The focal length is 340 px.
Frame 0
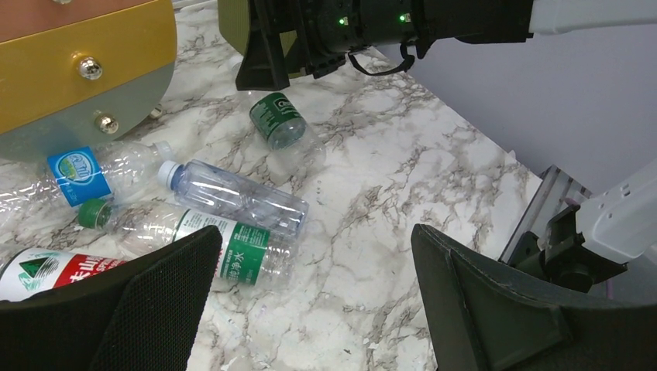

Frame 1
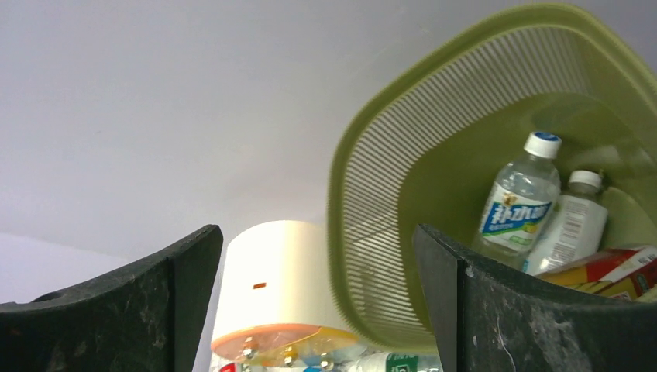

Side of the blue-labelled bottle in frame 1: right.
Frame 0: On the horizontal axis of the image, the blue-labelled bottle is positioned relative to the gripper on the left.
